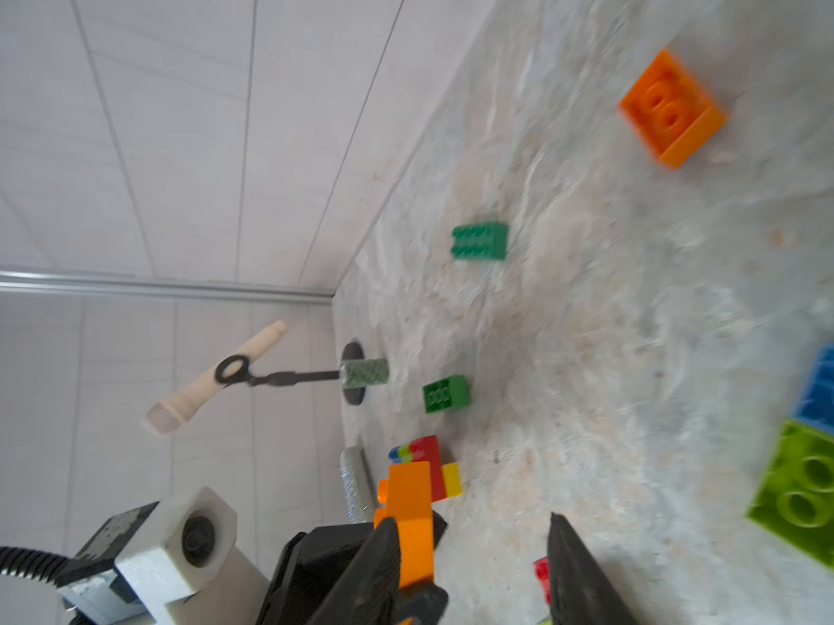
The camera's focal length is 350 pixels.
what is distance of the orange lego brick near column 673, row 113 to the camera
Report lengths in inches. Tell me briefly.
The camera is 7.7in from the orange lego brick near column 673, row 113.
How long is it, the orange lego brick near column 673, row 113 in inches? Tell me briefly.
2.1in end to end.
